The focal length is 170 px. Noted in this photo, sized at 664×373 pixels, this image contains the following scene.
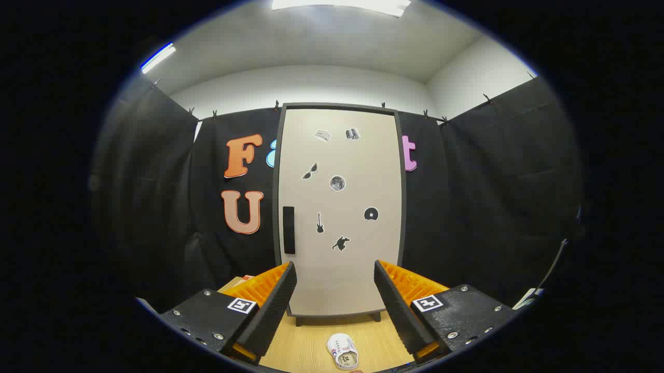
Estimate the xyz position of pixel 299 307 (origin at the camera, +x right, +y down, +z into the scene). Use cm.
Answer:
(-12.4, 43.1, 42.9)

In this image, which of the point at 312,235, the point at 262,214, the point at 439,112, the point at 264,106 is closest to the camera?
the point at 312,235

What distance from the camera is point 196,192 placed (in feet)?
2.974

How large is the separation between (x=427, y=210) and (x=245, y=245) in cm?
128.4

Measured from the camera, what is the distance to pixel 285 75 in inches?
46.56

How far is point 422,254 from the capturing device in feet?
3.581

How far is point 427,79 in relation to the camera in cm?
136.1

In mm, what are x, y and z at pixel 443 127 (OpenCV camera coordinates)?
(835, -590, 1048)

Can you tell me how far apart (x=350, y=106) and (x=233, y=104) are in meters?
1.225

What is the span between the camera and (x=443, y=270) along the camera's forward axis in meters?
0.967

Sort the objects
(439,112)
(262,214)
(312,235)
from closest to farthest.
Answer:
(312,235) → (262,214) → (439,112)

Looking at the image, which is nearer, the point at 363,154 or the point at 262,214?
the point at 363,154

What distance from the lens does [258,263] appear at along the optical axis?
37.11 inches

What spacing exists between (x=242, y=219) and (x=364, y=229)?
2.706 ft

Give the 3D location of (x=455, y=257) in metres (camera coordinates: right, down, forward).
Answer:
(0.836, 0.521, 0.903)

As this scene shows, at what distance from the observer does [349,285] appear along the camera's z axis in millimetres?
448

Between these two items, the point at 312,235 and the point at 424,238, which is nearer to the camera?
the point at 312,235

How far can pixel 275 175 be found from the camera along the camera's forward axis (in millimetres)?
443

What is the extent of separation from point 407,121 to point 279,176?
1.153 m

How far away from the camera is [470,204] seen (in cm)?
85.5

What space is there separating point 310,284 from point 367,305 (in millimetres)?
226

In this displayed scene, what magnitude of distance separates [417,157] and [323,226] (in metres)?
0.999
